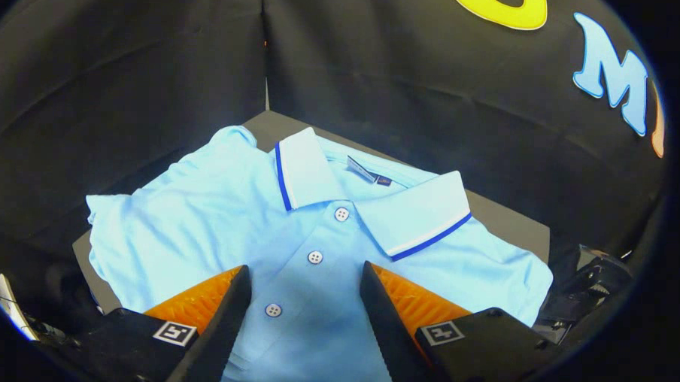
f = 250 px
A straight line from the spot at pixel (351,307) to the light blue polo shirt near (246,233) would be 9.1 centimeters long.
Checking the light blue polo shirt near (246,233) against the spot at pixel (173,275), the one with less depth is the spot at pixel (173,275).
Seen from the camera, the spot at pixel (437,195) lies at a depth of 18.0 centimeters.
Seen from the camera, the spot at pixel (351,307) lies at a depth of 13.2 centimeters.
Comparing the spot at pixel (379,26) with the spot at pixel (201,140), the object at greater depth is the spot at pixel (201,140).
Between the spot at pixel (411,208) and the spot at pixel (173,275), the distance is 17.2 centimeters.
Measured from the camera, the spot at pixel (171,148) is 56.2 centimeters away.
